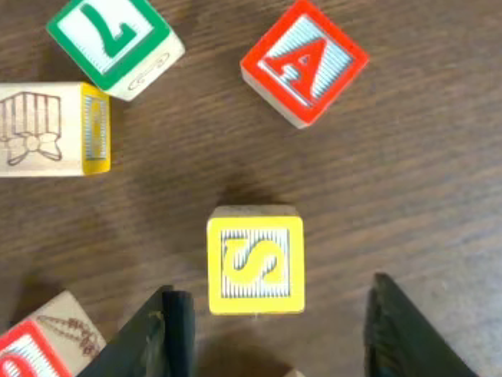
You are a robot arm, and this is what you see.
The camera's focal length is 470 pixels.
Would a robot be mistaken if it reported that the yellow cube @ (256, 260) appears right of the green-faced cube @ (109, 29) in the camera image?
no

If you crop this photo a little at a time from the top edge, which of the green-faced cube @ (109, 29) or the yellow cube @ (256, 260) gets cut off first?
the green-faced cube

To put the green-faced cube @ (109, 29) dead centre, is aiming the camera a bit more to the left the correct fix?
yes

